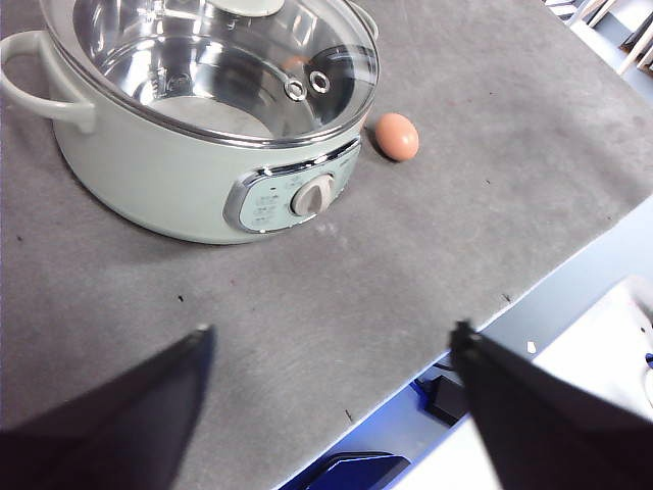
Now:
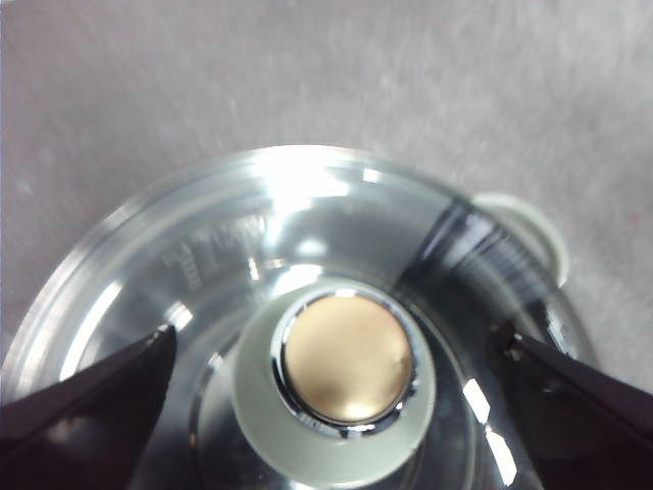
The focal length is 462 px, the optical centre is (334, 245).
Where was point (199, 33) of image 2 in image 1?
out of view
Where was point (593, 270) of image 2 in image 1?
[421, 121]
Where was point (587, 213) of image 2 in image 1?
[423, 92]
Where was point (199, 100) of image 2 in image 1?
out of view
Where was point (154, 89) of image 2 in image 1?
out of view
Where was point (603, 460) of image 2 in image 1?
on the gripper
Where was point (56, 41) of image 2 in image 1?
out of view
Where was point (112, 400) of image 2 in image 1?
on the gripper
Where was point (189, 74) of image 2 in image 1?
out of view
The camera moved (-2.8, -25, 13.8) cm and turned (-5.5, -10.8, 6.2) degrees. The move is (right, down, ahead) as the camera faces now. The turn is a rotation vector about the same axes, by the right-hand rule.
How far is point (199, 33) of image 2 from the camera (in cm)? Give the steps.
Same point in image 1: out of view, so can't triangulate
Depth ~ 46.5 cm
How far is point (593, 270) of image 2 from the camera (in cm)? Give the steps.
Same point in image 1: (421, 121)
Lens distortion: small
Without the rotation = (421, 121) rotated by (5.5, 10.8, -6.2) degrees = (502, 49)
Shift in y = 49 - 270 = -221 px
Pixels from centre = 49 - 245 = -196 px
Depth = (focal length * move down - pixels from centre * move ahead) / shift = (462 * (-25) - (-196) * 13.8) / (-221) = (-11550 - (-2704.8)) / (-221) = -8845.2 / (-221) = 40.0 cm
